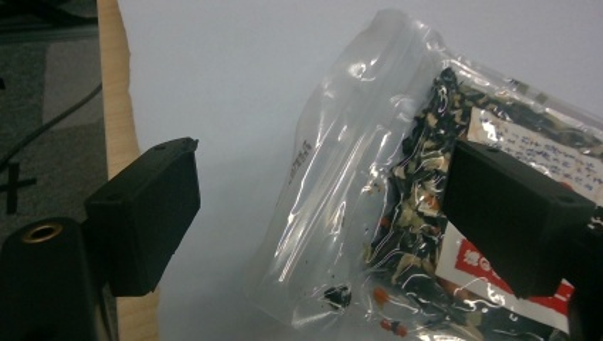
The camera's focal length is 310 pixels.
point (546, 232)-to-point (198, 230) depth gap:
6 cm
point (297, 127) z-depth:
15 cm
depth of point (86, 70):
102 cm
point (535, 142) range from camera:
16 cm
